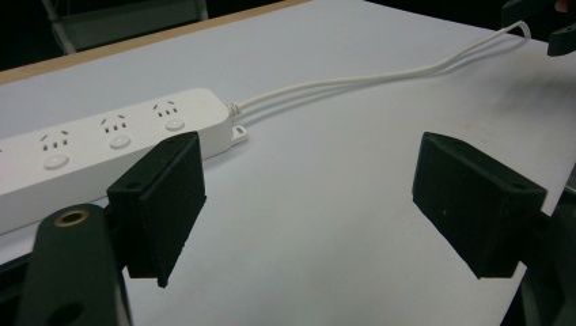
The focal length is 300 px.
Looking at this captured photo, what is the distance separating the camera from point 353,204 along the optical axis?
0.718ft

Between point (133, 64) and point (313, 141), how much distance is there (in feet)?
0.943

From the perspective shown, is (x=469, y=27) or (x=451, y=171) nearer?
(x=451, y=171)

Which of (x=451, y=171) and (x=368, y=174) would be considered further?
(x=368, y=174)

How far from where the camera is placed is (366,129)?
0.288 m

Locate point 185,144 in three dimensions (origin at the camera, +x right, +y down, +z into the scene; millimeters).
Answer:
(-34, -6, 96)

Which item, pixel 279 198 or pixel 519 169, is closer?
pixel 279 198

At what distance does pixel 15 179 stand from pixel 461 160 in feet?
0.829

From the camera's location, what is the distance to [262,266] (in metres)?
0.182

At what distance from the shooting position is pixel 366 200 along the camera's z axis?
0.222 m

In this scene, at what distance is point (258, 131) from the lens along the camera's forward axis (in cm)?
28.6

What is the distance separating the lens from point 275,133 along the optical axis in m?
0.283

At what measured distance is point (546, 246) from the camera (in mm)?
65

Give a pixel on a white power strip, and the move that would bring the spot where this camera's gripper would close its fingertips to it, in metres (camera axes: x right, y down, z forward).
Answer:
(102, 144), offset (-0.144, -0.009, 0.112)

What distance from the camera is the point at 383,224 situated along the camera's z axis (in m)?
0.205

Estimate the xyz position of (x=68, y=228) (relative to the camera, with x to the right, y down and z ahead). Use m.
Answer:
(-0.049, 0.015, 0.065)

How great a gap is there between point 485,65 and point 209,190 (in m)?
0.400

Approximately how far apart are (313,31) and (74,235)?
50.2 cm
